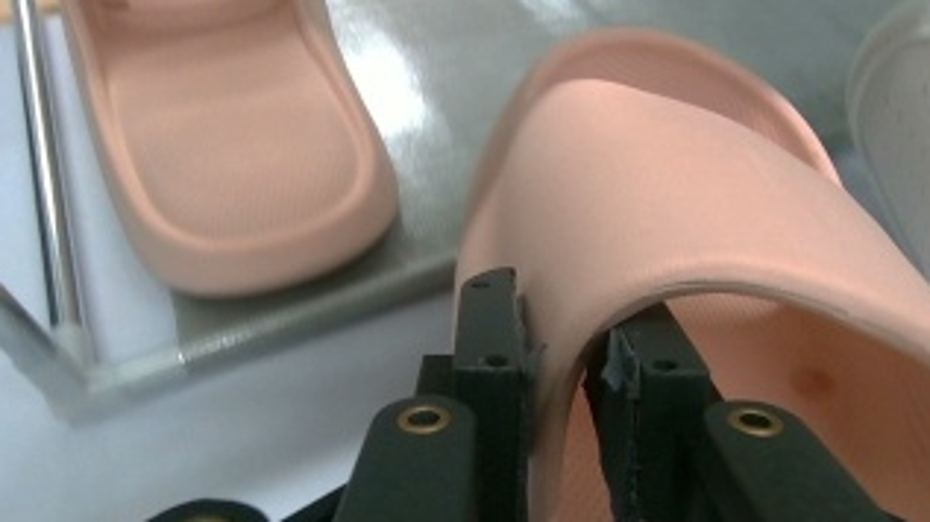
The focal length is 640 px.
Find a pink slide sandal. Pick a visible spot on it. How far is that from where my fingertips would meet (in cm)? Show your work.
Where the fingertips would meet: pixel (541, 307), depth ~ 10.8 cm
Pink slide sandal: pixel (242, 156), depth ~ 20.0 cm
Forward = object depth - fingertip depth = 20.0 - 10.8 = 9.2 cm
Right of the fingertips ~ -9.0 cm
Down from the fingertips ~ -5.1 cm
Distance = sqrt(forward**2 + right**2 + down**2) = sqrt(9.2**2 + (-9.0)**2 + (-5.1)**2) = 13.8 cm
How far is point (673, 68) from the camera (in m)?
0.18
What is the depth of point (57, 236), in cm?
21.3
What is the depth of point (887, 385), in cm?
13.5
